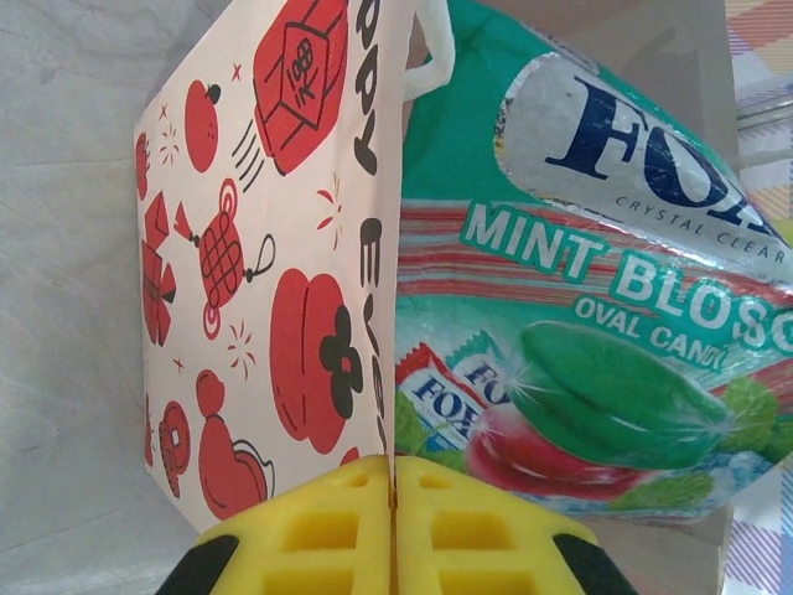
fingertip-to-teal glossy candy pouch at 596,278 lateral offset (centimeters): 5 right
approach-axis distance from the jaw tips to the teal glossy candy pouch at 596,278 (centimeters): 3
EE vertical move in image to aim at the teal glossy candy pouch at 596,278: up
